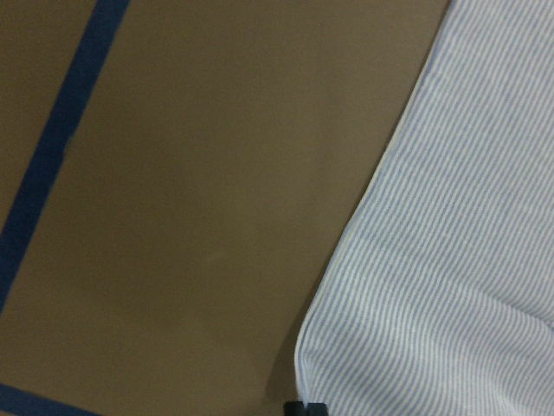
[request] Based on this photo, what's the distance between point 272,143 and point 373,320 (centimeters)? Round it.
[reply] 8 centimeters
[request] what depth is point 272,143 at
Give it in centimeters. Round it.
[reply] 15 centimeters
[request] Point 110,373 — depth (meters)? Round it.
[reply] 0.15 meters
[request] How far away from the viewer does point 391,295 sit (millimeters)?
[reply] 160 millimeters
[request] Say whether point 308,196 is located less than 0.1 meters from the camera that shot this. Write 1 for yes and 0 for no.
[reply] 0
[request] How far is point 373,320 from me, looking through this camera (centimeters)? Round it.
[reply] 16 centimeters
